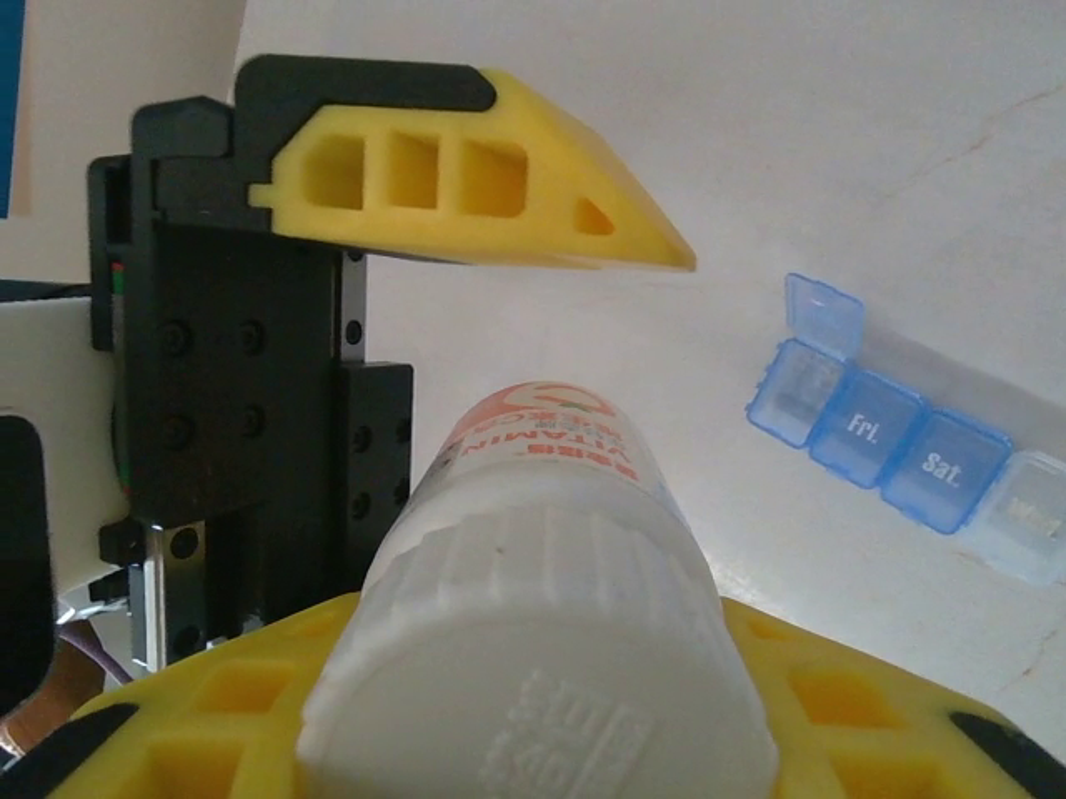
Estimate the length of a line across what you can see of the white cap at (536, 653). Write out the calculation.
True size ≈ 3.3 cm
Edge pixels: (333, 653), (737, 653)
Size in pixels = 737 − 333 = 404 px
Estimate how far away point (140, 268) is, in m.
0.107
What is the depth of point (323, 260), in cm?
13.2
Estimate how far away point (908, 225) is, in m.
0.247
